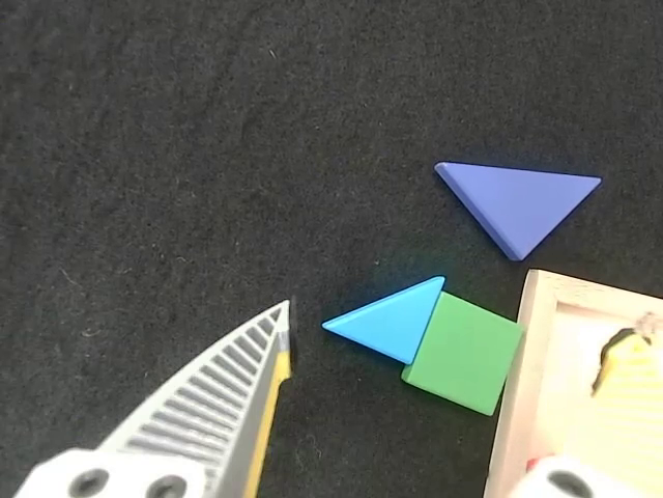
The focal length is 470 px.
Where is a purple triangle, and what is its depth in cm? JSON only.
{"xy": [518, 202], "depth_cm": 17.4}
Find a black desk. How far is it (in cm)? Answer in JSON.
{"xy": [156, 125], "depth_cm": 16.3}
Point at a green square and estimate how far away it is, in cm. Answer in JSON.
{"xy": [465, 352], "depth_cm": 16.7}
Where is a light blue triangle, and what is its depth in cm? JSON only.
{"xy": [388, 316], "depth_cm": 16.4}
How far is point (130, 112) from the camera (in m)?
0.16
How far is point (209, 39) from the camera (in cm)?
16.7
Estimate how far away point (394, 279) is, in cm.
17.4
